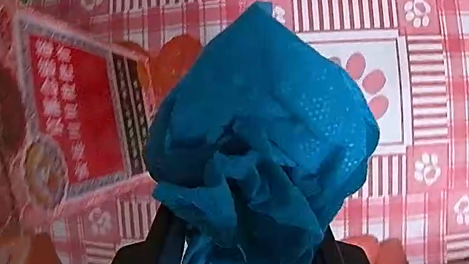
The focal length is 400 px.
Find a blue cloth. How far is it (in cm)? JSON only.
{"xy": [260, 144], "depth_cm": 10.0}
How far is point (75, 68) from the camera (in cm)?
15.3
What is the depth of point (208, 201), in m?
0.098
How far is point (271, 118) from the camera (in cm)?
10.1
